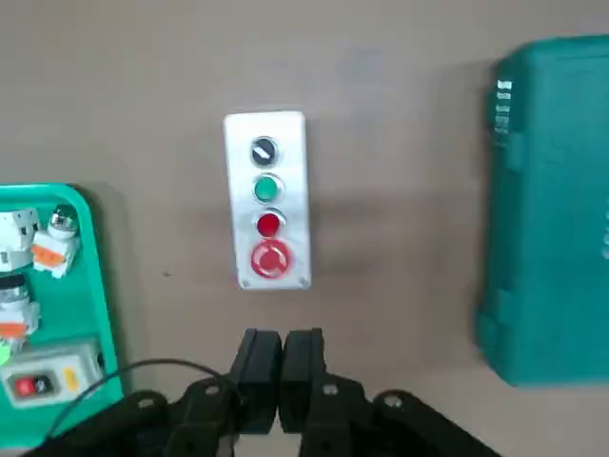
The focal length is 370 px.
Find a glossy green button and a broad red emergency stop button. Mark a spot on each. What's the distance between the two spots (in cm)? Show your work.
Glossy green button: pixel (267, 189), depth ≈ 33.7 cm
Broad red emergency stop button: pixel (271, 259), depth ≈ 34.5 cm
Offset across the image ≈ 6.4 cm
Depth offset = 34.5 − 33.7 = 0.8 cm
Straight-line distance = √(offset across the image² + depth offset²) = √(6.4² + 0.8²) = 6.4 cm
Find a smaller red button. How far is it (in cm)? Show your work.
Position in the image: (269, 223)
Edges: (260, 233), (277, 216)
Size in the image = √((277 − 260)² + (233 − 216)²) = 24 px
Actual size ≈ 2.3 cm
Distance from the camera = focal length × actual size ÷ size in the image = 370 × 2.3 ÷ 24 = 35.5 cm
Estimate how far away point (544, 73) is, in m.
0.32
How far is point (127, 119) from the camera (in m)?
0.40
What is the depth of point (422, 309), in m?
0.45
